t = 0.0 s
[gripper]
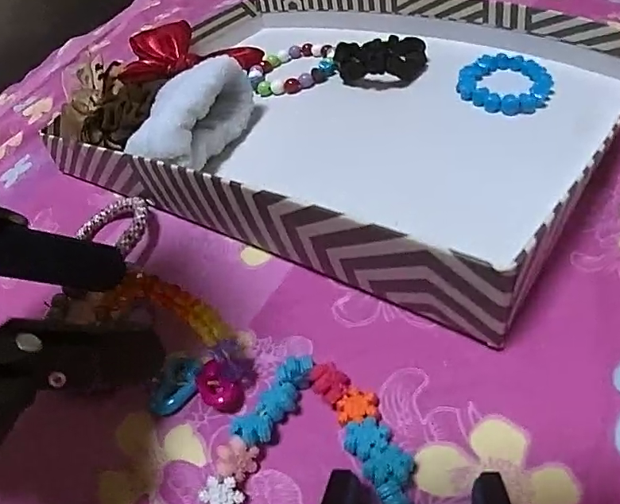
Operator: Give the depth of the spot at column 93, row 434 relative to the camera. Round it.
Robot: About 0.16 metres
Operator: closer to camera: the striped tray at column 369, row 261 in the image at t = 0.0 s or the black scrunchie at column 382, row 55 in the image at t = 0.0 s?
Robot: The striped tray
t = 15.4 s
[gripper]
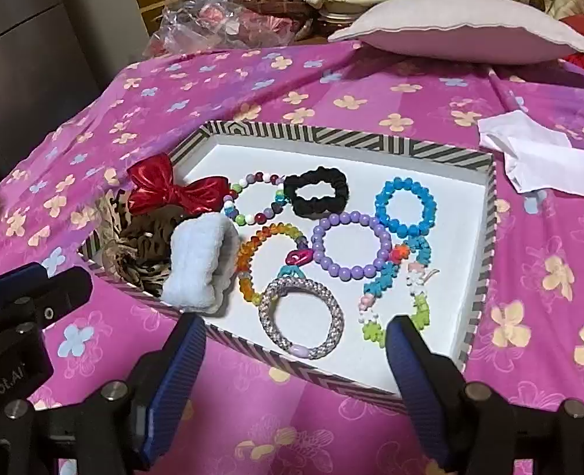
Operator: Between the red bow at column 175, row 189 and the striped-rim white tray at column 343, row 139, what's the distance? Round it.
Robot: About 0.17 metres
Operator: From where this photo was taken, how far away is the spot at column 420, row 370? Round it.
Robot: About 0.09 metres
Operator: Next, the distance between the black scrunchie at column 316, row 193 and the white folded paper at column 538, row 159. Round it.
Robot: About 0.23 metres
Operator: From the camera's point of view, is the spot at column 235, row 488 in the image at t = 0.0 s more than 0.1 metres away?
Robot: Yes
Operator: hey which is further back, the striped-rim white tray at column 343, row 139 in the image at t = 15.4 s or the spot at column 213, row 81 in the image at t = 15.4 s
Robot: The spot at column 213, row 81 in the image at t = 15.4 s
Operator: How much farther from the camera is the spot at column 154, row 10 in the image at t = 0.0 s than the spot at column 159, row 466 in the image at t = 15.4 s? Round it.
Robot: 0.47 metres
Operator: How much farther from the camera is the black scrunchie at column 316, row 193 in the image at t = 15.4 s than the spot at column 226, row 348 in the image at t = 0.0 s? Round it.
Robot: 0.18 metres
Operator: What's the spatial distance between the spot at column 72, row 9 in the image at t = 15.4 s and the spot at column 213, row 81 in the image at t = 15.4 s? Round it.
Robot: About 1.42 metres
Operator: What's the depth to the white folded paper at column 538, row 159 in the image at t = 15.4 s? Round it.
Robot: About 0.28 metres
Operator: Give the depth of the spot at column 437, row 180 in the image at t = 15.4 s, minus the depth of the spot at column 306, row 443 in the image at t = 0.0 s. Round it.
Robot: 0.18 metres
